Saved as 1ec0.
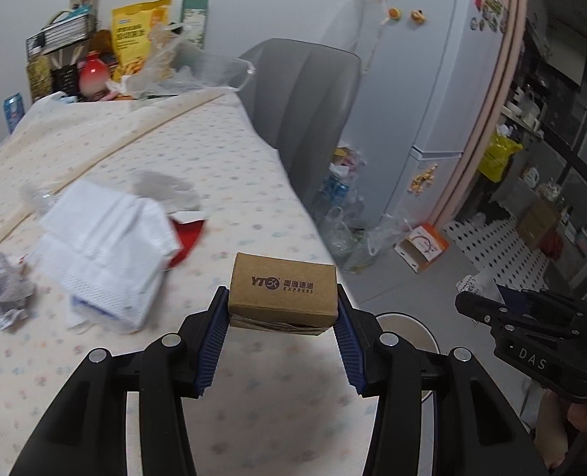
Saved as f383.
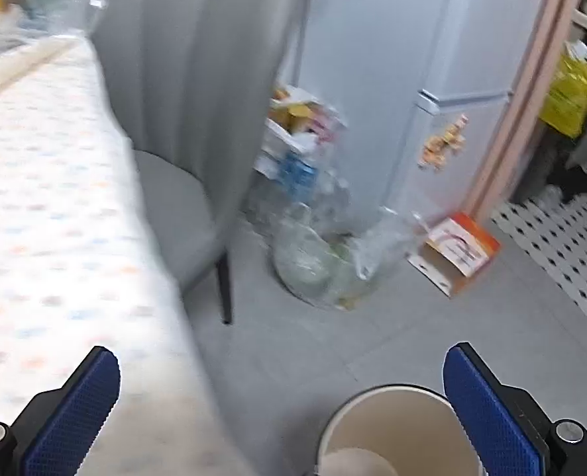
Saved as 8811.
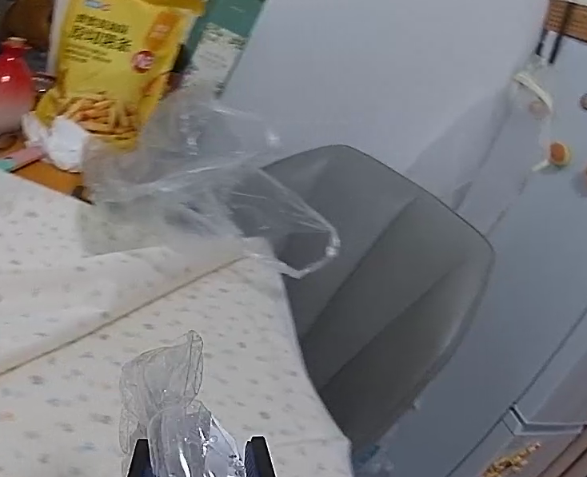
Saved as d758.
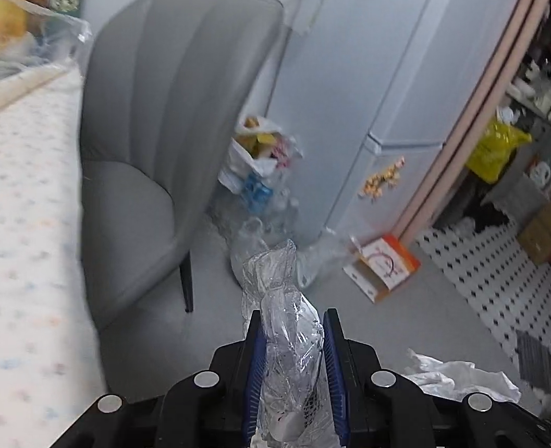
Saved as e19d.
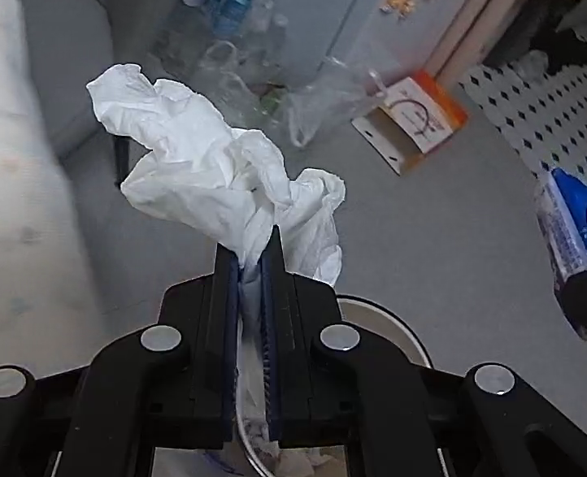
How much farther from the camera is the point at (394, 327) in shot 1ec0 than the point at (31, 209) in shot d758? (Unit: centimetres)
38.7
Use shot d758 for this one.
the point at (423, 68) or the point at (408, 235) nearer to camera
point at (423, 68)
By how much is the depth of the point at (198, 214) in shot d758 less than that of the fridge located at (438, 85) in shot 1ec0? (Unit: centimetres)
12.7
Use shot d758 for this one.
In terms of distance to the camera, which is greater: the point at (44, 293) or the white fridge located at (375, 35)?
white fridge located at (375, 35)
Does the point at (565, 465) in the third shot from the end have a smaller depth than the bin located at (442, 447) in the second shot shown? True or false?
False.
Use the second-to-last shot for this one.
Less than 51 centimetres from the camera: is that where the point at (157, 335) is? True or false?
False.
